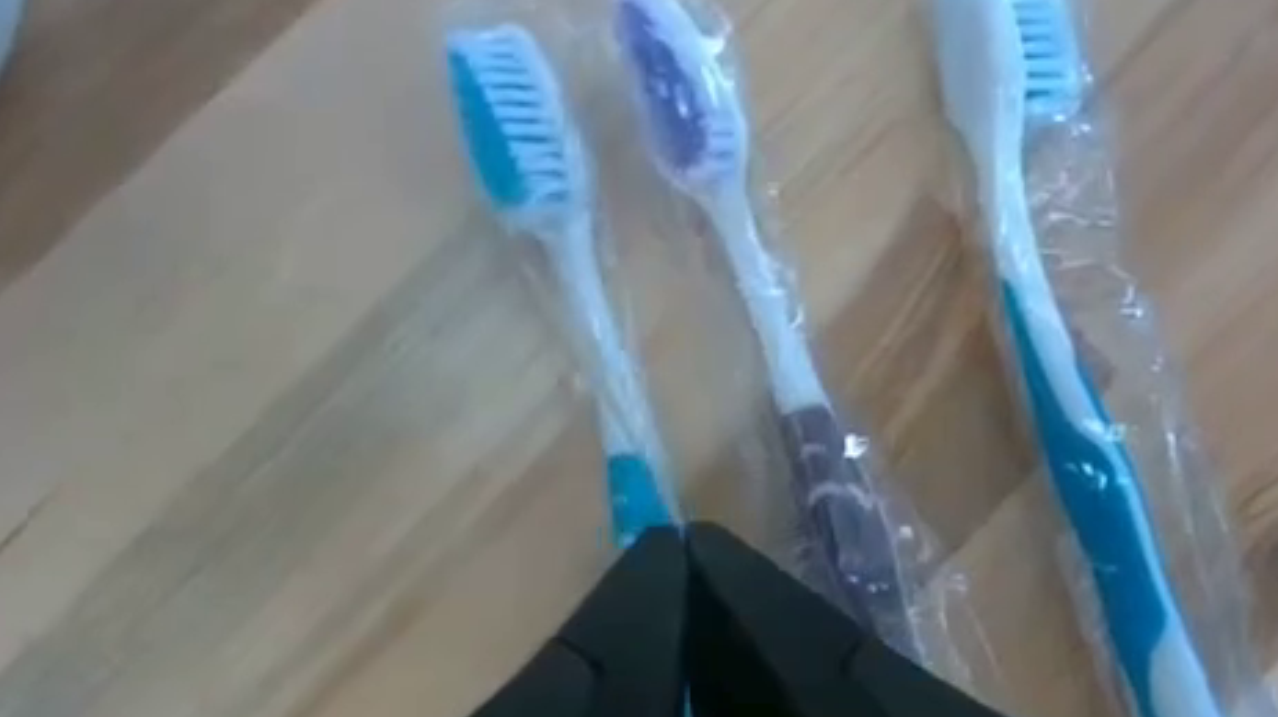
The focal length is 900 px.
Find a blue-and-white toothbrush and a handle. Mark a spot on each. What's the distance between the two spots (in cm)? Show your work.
Blue-and-white toothbrush: pixel (525, 144), depth ≈ 12.2 cm
Handle: pixel (857, 530), depth ≈ 13.0 cm
Gap across the image ≈ 7.2 cm
Depth gap = 13.0 − 12.2 = 0.8 cm
Straight-line distance = √(gap across the image² + depth gap²) = √(7.2² + 0.8²) = 7.2 cm
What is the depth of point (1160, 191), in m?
0.136
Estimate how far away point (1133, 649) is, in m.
0.121
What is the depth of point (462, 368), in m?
0.134
